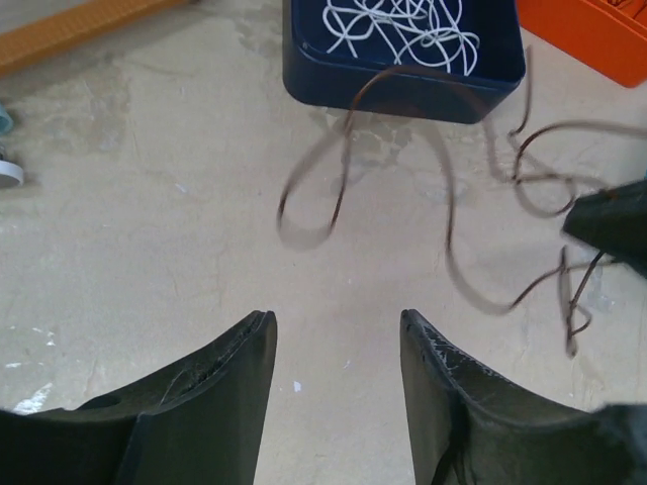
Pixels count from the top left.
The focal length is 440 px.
(1) how far behind the spot at (113, 195), depth-wise, is the spot at (500, 152)? Reply in plain English.
Solution: Something like 80 mm.
(2) From the camera's point of view, is the spot at (593, 38) or the spot at (407, 86) farther away? Reply in plain English.
Solution: the spot at (593, 38)
(3) So which is further, the spot at (629, 85) or the spot at (462, 424)? Reply in plain English.
Solution: The spot at (629, 85) lies farther out.
